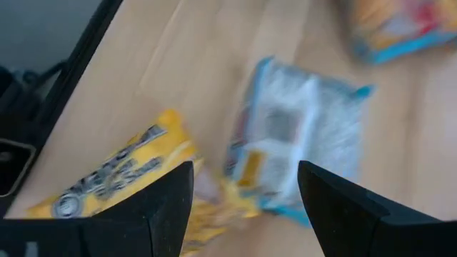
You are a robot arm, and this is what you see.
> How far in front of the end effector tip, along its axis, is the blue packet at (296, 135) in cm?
7.7 cm
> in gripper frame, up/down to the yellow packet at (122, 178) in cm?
3.4 cm down
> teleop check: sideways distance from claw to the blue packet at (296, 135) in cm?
4.5 cm to the right
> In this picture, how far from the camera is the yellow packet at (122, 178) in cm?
16.5 cm
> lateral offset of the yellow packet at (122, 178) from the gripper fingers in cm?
8.5 cm to the left
